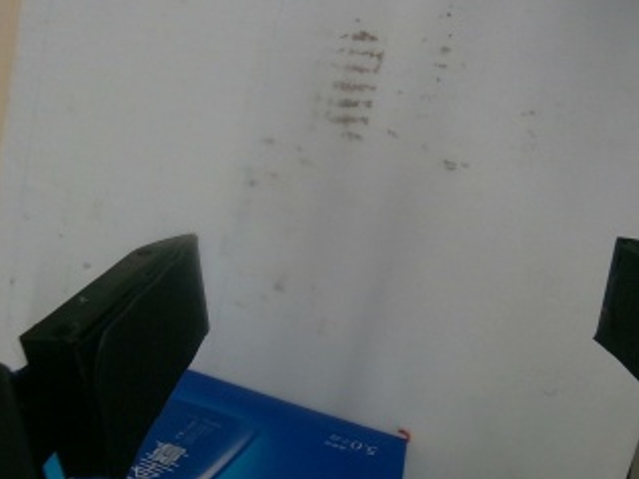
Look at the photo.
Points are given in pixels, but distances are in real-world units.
d(pixel [106, 57], pixel [23, 67]): 0.071 m.
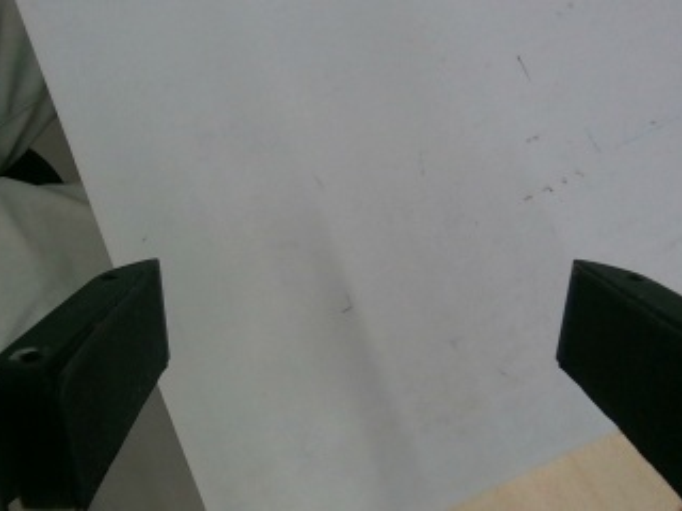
d(pixel [644, 184], pixel [631, 79]): 0.056 m.
